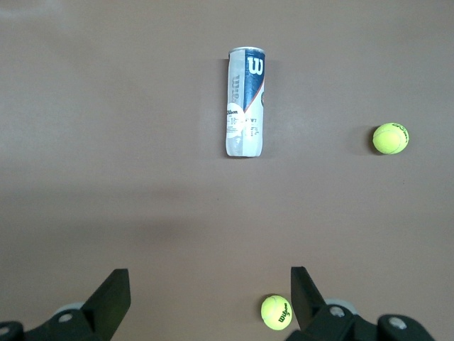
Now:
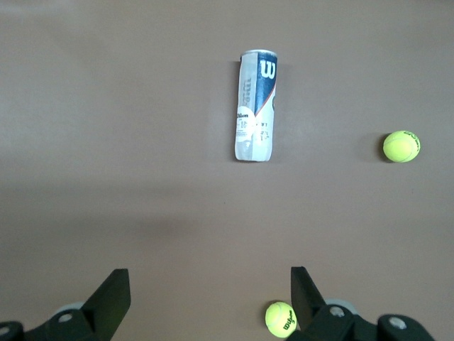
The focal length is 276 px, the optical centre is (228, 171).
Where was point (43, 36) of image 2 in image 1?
[34, 39]
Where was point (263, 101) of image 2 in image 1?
[252, 98]
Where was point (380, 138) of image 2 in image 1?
[369, 131]
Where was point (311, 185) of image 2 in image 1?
[303, 179]
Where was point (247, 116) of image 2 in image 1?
[236, 112]
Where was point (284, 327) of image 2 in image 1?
[280, 320]
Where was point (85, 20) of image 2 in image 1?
[75, 22]
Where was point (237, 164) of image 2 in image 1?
[229, 160]
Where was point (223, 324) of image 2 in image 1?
[220, 318]
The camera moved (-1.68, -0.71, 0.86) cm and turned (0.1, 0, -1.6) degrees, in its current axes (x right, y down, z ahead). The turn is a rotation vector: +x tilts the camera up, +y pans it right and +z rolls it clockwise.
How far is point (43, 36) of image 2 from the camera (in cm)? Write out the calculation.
Same point in image 1: (34, 39)
Lens distortion: small
With the camera's turn undone = (34, 39) rotated by (-0.1, 0, 1.6) degrees = (38, 34)
Parallax in x = 38 - 43 = -5 px, too small to triangulate
Depth by eye ≈ 56.0 cm
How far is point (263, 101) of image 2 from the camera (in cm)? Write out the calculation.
Same point in image 1: (252, 98)
Lens distortion: small
With the camera's turn undone = (252, 98) rotated by (-0.1, 0, 1.6) degrees = (254, 99)
Parallax in x = 254 - 263 = -9 px, too small to triangulate
Depth by eye ≈ 52.6 cm
